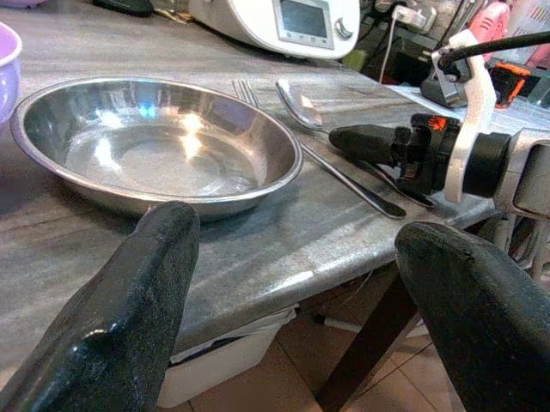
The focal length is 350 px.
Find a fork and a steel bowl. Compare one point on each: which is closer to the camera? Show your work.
Fork: at (387, 208), depth ≈ 26.6 cm
Steel bowl: at (136, 143), depth ≈ 23.5 cm
Comparison: 23.5 < 26.6
Closer to the camera: steel bowl
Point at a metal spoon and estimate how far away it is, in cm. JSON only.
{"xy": [301, 109], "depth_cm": 34.7}
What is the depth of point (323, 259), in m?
0.205
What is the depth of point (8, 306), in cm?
13.4
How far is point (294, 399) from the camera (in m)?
0.855
